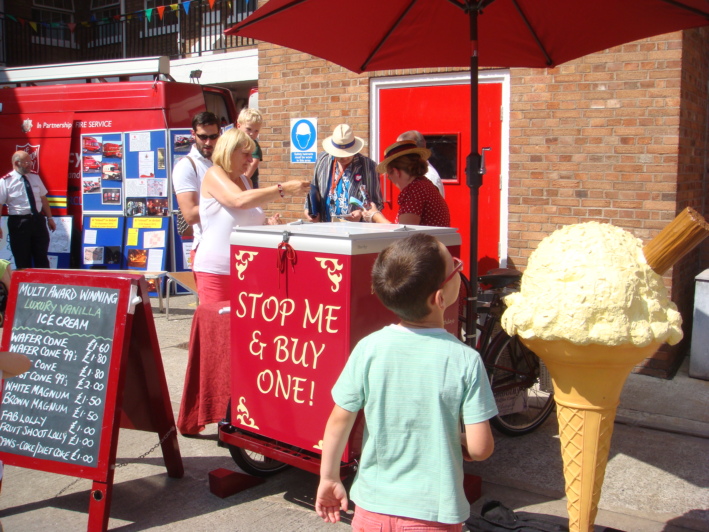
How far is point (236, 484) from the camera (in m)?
3.33
